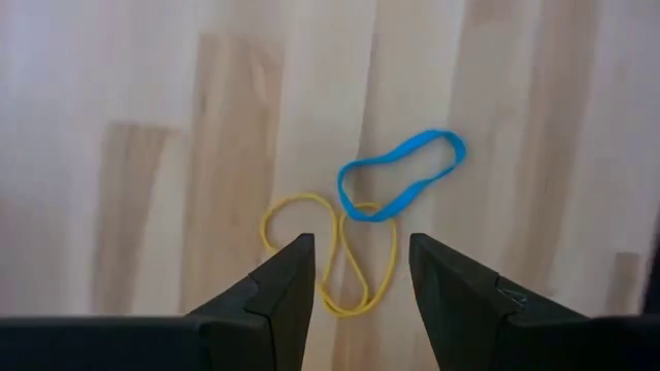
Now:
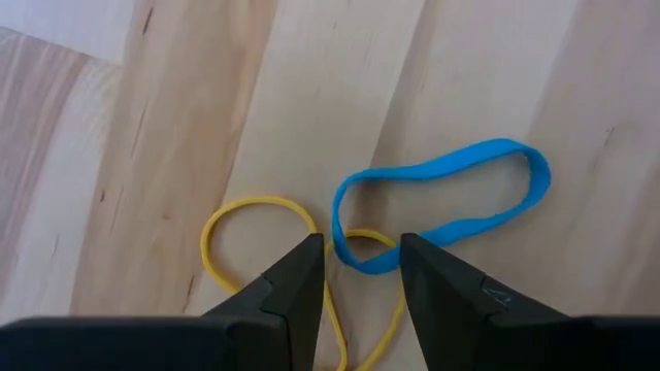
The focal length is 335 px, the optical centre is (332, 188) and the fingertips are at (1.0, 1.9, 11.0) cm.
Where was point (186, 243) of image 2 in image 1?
[251, 235]
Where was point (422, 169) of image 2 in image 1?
[388, 154]
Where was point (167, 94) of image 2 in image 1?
[223, 146]
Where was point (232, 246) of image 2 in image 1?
[280, 231]
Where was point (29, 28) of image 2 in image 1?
[129, 121]
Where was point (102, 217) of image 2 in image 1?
[192, 232]
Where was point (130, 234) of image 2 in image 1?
[212, 238]
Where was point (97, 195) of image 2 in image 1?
[187, 217]
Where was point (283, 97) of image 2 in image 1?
[296, 132]
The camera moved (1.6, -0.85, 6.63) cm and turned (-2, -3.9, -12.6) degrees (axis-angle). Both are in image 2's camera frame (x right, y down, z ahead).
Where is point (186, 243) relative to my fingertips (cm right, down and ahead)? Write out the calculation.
Same point in image 1: (251, 235)
Lens distortion: small
Without the rotation = (251, 235) rotated by (2, 3.9, 12.6) degrees = (268, 207)
Parallax in x = 268 − 186 = 82 px
Pixels from centre = 268 − 332 = -64 px
Depth = (focal length × move right − pixels from centre × move ahead) ÷ parallax = (335 × 1.6 − (-64) × 6.63) ÷ 82 = (536 − (-424.32)) ÷ 82 = 960.32 ÷ 82 = 11.7 cm
Right of the camera = (x − centre x) × depth ÷ focal length = (186 − 332) × 11.7 ÷ 335 = -5.1 cm
Down from the camera = (y − centre y) × depth ÷ focal length = (243 − 188) × 11.7 ÷ 335 = 1.9 cm
From the fingertips = (right, down, depth) − fingertips = (-5.1, 1.9, 11.7) − (1.0, 1.9, 11.0) = (-6.1, 0.0, 0.7) cm
Would the fingertips close on that exact spot? no
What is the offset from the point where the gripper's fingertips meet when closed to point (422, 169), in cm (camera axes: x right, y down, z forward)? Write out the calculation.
Same point in image 1: (388, 154)
Lens distortion: small, but there's too little parallax to triangulate reliably
Depth ≈ 11.0 cm
Right of the camera = (x − centre x) × depth ÷ focal length = (422 − 332) × 11.0 ÷ 335 = 3.0 cm
Down from the camera = (y − centre y) × depth ÷ focal length = (169 − 188) × 11.0 ÷ 335 = -0.6 cm
From the fingertips = (right, down, depth) − fingertips = (3.0, -0.6, 11.0) − (1.0, 1.9, 11.0) = (2.0, -2.5, 0.0) cm
Would the fingertips close on that exact spot? no
